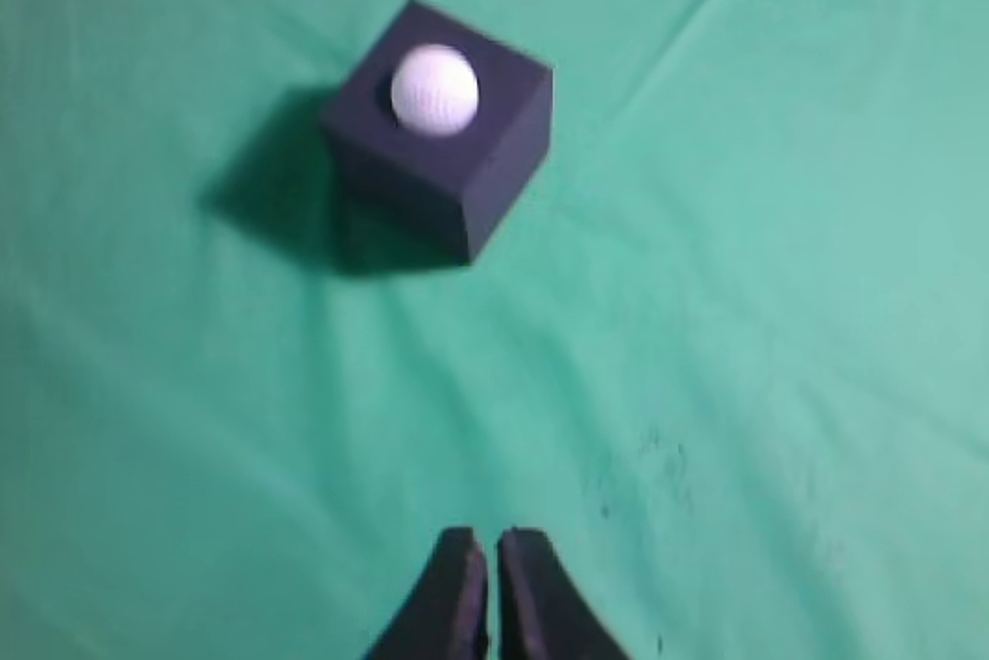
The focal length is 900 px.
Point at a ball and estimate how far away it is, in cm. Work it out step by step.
Pixel: (435, 87)
Endpoints: (390, 91), (477, 91)
Apparent span = 477 - 390 = 87 px
True span ≈ 4.0 cm
Depth = focal length × true span / apparent span = 900 × 4.0 / 87 = 41.4 cm
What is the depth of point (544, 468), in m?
0.45
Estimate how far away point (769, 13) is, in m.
0.54
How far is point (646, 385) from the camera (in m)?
0.46
